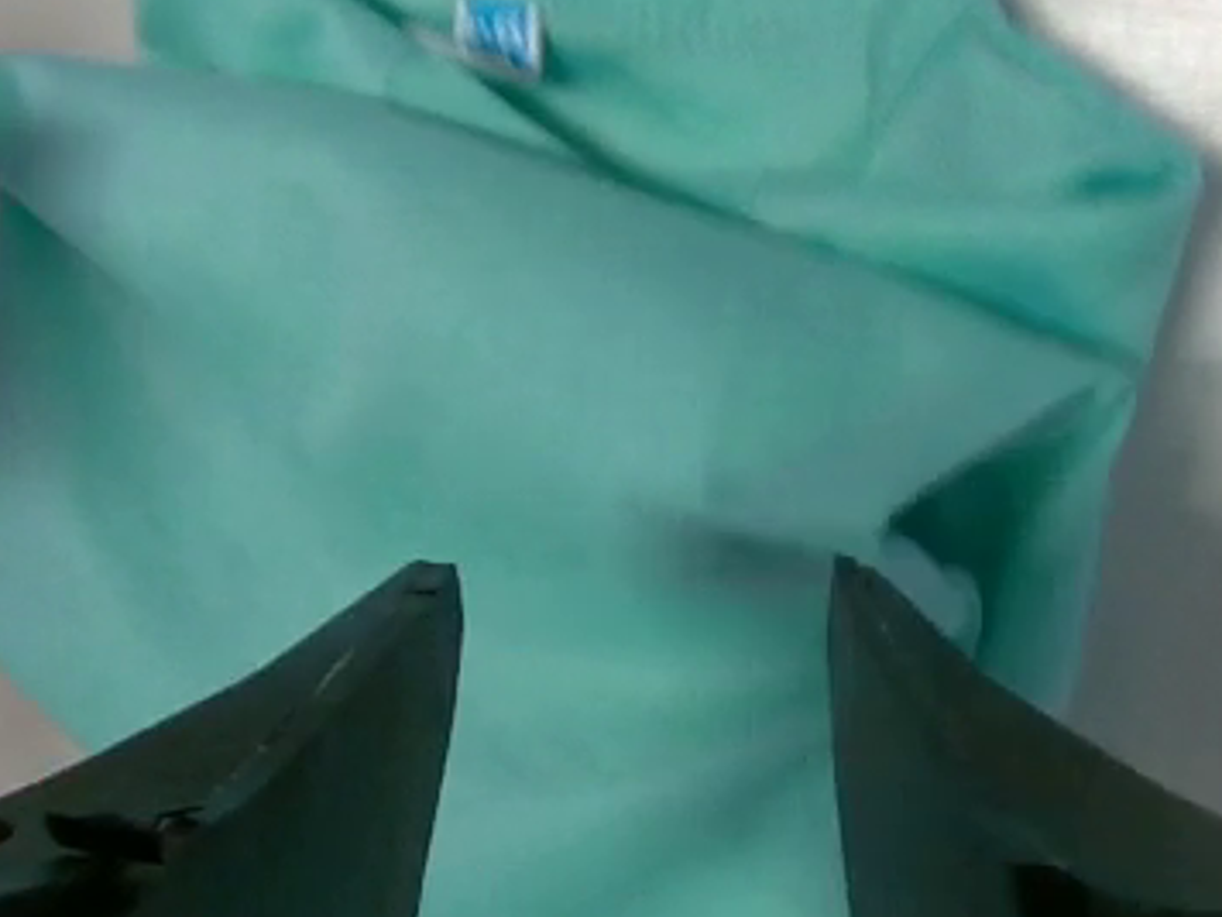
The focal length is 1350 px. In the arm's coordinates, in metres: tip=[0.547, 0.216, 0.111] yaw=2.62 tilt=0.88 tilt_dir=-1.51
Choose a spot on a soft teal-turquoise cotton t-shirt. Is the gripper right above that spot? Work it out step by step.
Soft teal-turquoise cotton t-shirt: pixel (777, 286)
Where the gripper would land: (807, 527)
Gap right in the picture ≈ -0.014 m
Gap up in the picture ≈ 0.030 m
Picture right, in the arm's axes = (cos(yaw), sin(yaw)) = (cos(2.62), sin(2.62)) = (-0.867, 0.498)
Picture up, in the arm's axes = (-sin(yaw), cos(yaw)) = (-0.498, -0.867)
Move = gap right × picture right + gap up × picture up = -0.014 × (-0.867, 0.498) + 0.030 × (-0.498, -0.867) = (-0.003, -0.033) m
New position = tip + move = (0.547, 0.216) + (-0.003, -0.033) = (0.544, 0.183) m
Distance to move = √((-0.003)² + (-0.033)²) = 0.033 m
Lined up (within 0.02 m)? 0.033 ≥ 0.02, so no
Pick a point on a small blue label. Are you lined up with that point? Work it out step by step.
Small blue label: pixel (496, 29)
Where the gripper would land: (807, 527)
Gap right in the picture ≈ -0.092 m
Gap up in the picture ≈ 0.073 m
Picture right, in the arm's axes = (cos(yaw), sin(yaw)) = (cos(2.62), sin(2.62)) = (-0.867, 0.498)
Picture up, in the arm's axes = (-sin(yaw), cos(yaw)) = (-0.498, -0.867)
Move = gap right × picture right + gap up × picture up = -0.092 × (-0.867, 0.498) + 0.073 × (-0.498, -0.867) = (0.043, -0.109) m
New position = tip + move = (0.547, 0.216) + (0.043, -0.109) = (0.590, 0.107) m
Distance to move = √(0.043² + (-0.109)²) = 0.117 m
Lined up (within 0.02 m)? 0.117 ≥ 0.02, so no
